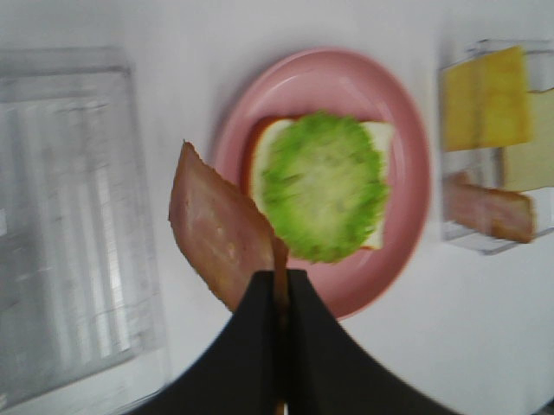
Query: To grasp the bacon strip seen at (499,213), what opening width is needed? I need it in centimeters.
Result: 4.2
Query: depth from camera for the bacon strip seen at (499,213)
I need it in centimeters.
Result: 38.2
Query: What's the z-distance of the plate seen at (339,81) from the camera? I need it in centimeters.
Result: 35.5
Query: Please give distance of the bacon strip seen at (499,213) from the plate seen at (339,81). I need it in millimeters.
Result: 185
